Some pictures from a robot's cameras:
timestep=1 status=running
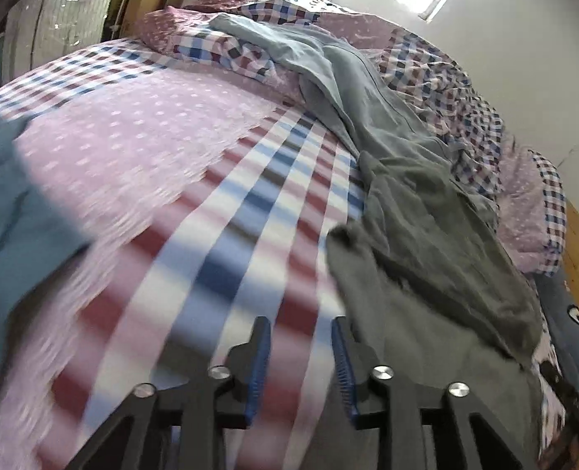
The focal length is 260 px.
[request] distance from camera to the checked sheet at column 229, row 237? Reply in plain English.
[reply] It's about 162 millimeters away.
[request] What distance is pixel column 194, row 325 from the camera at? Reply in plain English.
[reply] That's 116 millimeters.
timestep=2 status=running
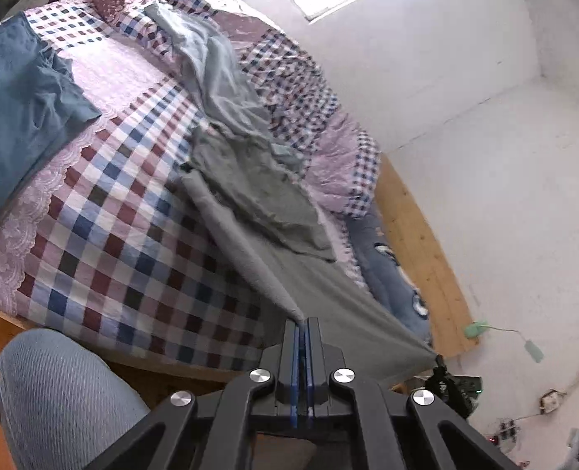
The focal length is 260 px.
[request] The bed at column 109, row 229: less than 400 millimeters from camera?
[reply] yep
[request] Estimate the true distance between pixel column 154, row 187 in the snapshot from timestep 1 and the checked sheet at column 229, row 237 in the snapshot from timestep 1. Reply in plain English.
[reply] Around 70 millimeters, point to point.
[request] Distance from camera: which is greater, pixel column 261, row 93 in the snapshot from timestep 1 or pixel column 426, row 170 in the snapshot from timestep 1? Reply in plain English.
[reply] Pixel column 261, row 93 in the snapshot from timestep 1 is the farther one.
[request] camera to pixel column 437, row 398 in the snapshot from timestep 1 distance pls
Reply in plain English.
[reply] That's 58 millimeters.
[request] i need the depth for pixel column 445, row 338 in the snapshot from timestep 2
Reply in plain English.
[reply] Roughly 1001 millimeters from the viewpoint.
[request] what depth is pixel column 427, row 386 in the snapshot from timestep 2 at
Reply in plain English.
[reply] 403 millimeters.
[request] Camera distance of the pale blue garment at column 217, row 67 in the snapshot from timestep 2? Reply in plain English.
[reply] 659 millimeters or so.
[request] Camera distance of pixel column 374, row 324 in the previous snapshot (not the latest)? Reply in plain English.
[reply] It's roughly 151 millimeters from the lens.
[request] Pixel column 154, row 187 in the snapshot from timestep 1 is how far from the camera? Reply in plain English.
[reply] Estimated at 164 millimeters.
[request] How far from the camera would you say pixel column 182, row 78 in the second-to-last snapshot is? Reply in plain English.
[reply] 358 millimeters.
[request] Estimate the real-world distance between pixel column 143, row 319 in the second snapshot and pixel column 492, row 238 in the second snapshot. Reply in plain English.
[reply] Somewhere around 1558 millimeters.
